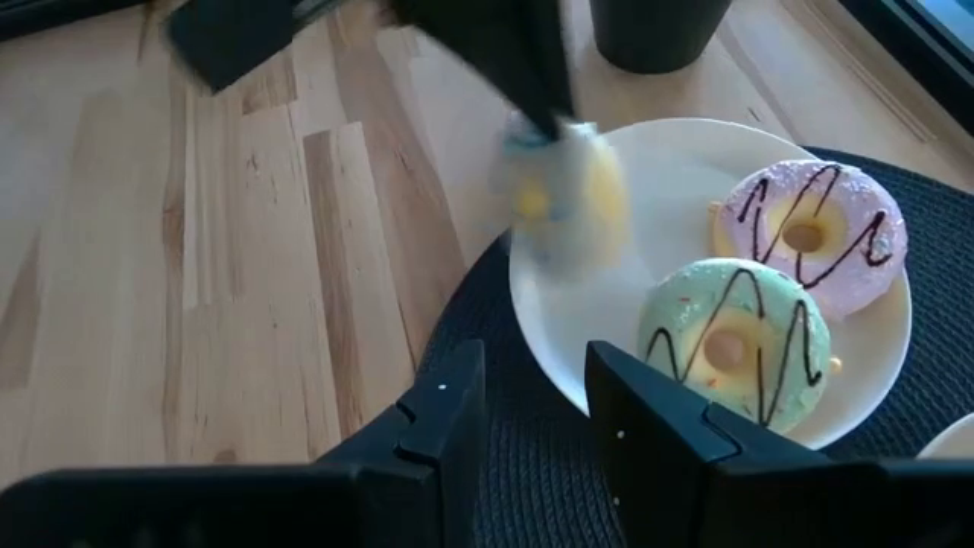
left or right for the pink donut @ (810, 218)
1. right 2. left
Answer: 1
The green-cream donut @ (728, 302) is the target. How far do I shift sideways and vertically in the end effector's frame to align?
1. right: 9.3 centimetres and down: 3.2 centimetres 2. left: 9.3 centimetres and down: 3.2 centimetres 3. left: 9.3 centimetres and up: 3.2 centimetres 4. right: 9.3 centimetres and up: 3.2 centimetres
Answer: 1
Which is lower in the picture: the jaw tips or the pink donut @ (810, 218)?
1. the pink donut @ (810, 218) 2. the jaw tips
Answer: 2
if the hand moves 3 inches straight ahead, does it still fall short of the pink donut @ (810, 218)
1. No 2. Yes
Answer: 2
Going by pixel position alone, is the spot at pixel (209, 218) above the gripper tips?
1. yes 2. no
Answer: 1
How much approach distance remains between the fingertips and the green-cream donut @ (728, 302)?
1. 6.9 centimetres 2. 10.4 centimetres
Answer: 2
